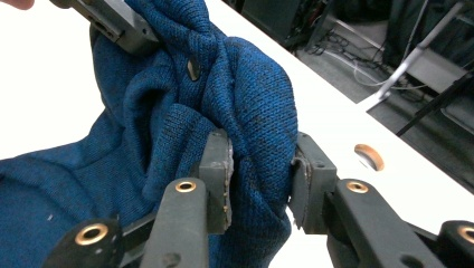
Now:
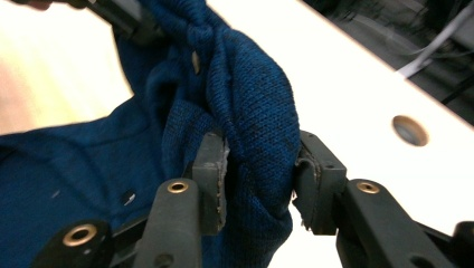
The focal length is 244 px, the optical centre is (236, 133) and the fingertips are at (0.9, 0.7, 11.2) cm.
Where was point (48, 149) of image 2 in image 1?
[38, 174]
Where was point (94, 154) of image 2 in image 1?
[82, 176]
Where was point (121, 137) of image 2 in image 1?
[101, 156]
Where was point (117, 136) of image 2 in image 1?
[99, 155]
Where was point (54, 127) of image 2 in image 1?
[42, 151]
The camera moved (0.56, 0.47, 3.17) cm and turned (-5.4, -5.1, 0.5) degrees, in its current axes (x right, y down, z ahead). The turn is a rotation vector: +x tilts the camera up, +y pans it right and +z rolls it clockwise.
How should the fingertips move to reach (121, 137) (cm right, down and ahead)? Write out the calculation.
In image 1: (101, 156)
Lens distortion: small
Without the rotation = (101, 156) rotated by (5.4, 5.1, -0.5) degrees = (129, 133)
Parallax in x = 129 - 121 = 8 px, too small to triangulate
Estimated depth ≈ 24.1 cm
Right of the camera = (x - centre x) * depth / focal length = (121 - 236) * 24.1 / 244 = -11.4 cm
Down from the camera = (y - centre y) * depth / focal length = (137 - 133) * 24.1 / 244 = 0.4 cm
Offset = (right, down, depth) - fingertips = (-11.4, 0.4, 24.1) - (0.9, 0.7, 11.2) = (-12.3, -0.3, 12.9) cm
Between the fingers? no
